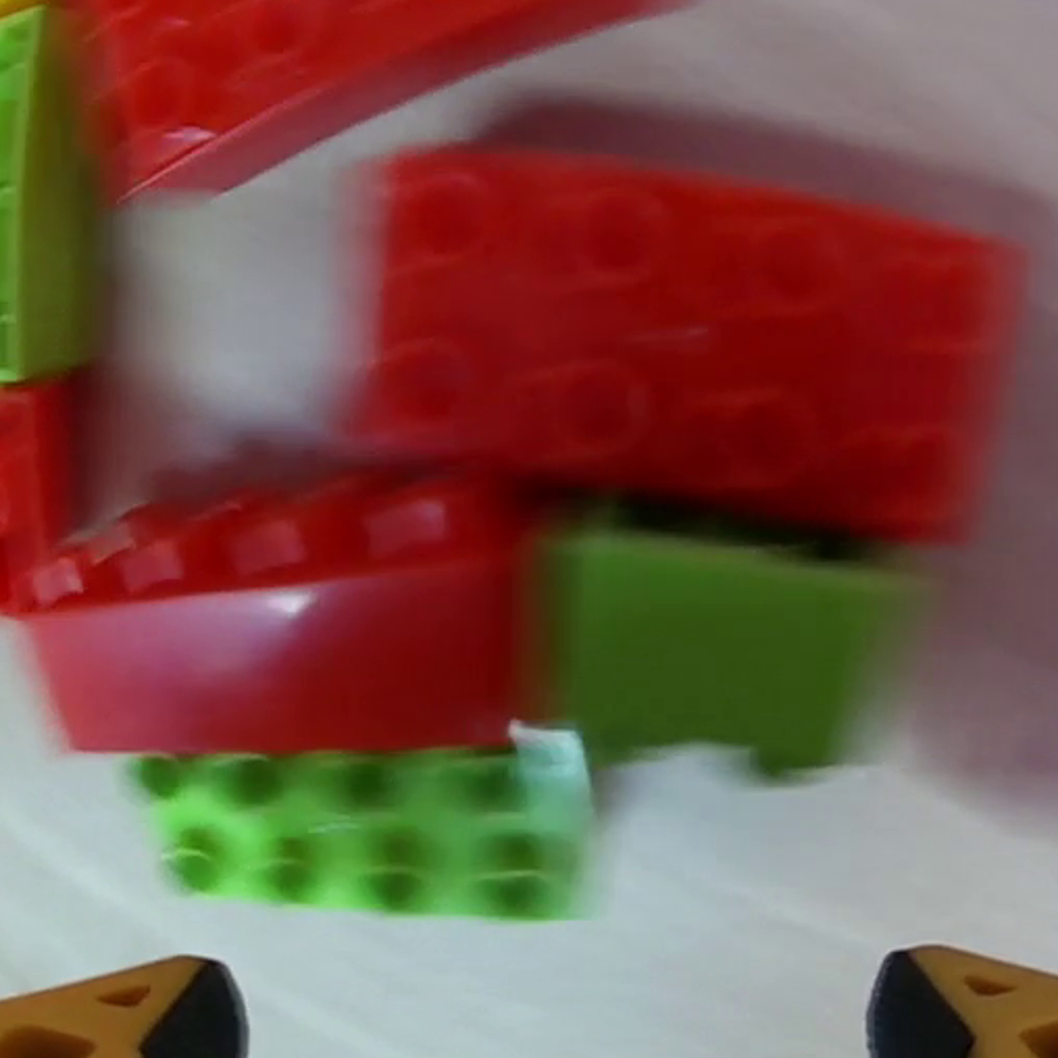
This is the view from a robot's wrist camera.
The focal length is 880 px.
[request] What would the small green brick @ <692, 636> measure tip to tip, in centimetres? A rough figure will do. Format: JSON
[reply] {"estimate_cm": 3}
